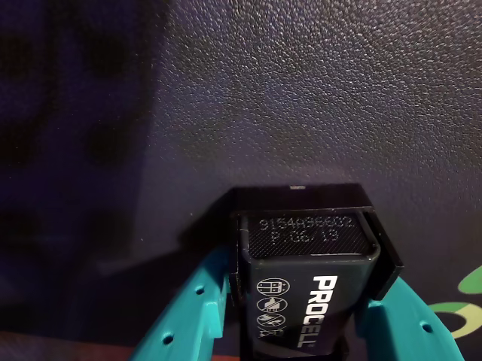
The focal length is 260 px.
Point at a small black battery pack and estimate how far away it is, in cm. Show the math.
Position in the image: (306, 250)
Opposite edges: (231, 274), (373, 268)
Apparent span = sqrt((373 - 231)^2 + (274 - 268)^2) = 142 px
Actual span ≈ 4.5 cm
Distance from the camera = focal length * actual span / apparent span = 260 * 4.5 / 142 = 8.2 cm
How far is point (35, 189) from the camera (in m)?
0.120
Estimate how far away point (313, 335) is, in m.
0.106
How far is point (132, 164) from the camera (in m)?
0.108
